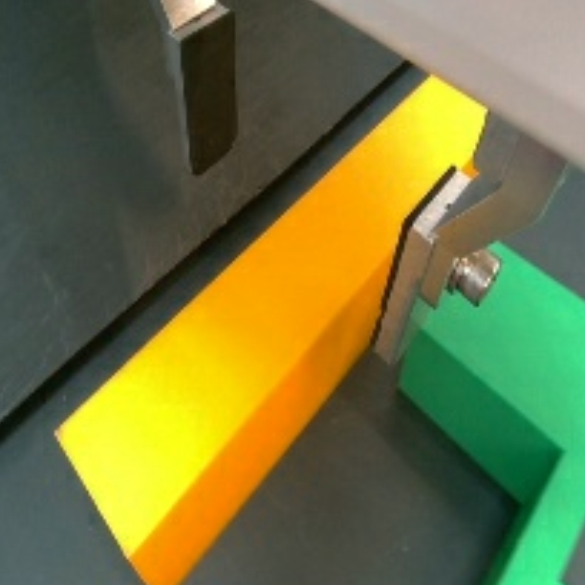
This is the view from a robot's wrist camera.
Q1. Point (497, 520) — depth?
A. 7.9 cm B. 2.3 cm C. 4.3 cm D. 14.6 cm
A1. D.

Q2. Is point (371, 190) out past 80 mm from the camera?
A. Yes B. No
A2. A.

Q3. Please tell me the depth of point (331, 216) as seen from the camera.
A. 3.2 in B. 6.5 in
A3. B.

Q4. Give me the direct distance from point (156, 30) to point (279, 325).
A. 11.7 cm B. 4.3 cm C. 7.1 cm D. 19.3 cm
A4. A.

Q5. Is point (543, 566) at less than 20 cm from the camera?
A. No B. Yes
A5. B.

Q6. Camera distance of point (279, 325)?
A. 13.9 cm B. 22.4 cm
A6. A.

